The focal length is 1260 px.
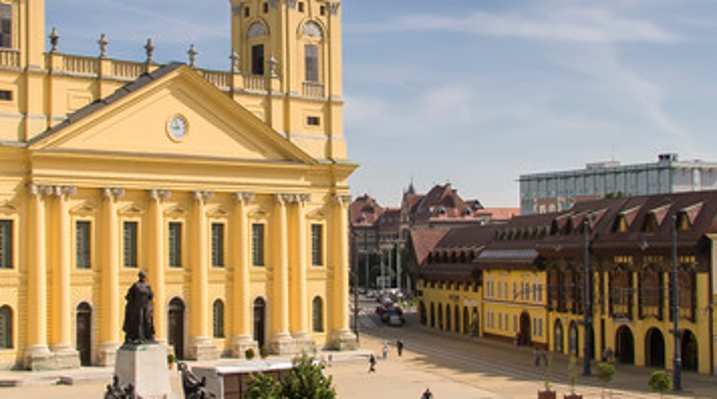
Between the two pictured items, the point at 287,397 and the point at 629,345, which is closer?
the point at 287,397

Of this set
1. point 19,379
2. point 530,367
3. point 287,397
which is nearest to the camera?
point 287,397

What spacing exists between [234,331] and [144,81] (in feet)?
48.4

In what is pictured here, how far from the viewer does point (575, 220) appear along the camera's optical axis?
79.1 m

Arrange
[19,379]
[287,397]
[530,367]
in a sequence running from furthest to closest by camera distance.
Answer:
1. [530,367]
2. [19,379]
3. [287,397]

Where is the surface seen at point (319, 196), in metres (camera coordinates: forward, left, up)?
(75.10, 2.36, 0.19)

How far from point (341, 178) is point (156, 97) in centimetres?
1375

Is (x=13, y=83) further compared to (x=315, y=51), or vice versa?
(x=315, y=51)

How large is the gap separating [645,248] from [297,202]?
783 inches

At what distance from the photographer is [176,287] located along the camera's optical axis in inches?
2693

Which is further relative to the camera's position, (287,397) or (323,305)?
(323,305)

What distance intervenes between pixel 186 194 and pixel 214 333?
7941mm

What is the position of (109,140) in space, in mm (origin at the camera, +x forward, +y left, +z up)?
(65542, 13054, 3115)

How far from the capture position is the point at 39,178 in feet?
206

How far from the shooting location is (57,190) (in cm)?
6355

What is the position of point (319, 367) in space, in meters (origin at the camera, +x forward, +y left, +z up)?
(24.72, 0.77, -3.28)

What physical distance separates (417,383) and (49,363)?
18.2 meters

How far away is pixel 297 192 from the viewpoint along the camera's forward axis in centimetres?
7325

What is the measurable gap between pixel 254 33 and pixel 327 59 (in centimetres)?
470

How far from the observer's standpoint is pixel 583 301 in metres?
74.7

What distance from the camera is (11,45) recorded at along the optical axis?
63.4 metres

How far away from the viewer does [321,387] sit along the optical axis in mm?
24271

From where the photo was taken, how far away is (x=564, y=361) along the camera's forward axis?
7376cm
